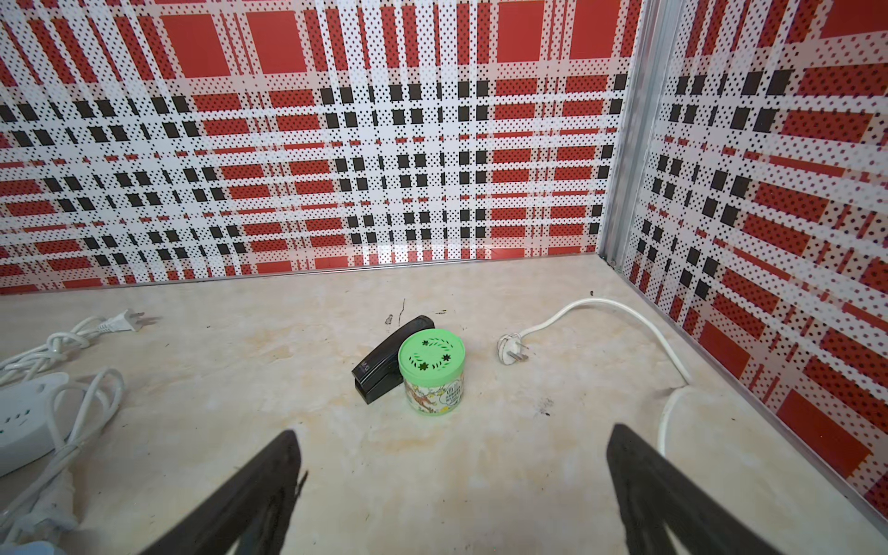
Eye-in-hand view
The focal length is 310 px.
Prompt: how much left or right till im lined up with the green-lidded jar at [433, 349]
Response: 0.014 m to the left, more or less.

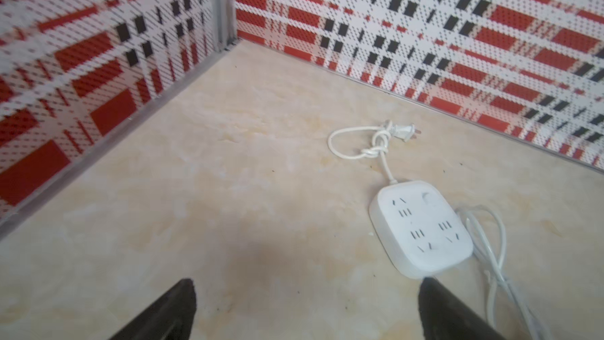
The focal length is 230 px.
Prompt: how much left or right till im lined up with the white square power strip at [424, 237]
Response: 0.132 m to the right, more or less.

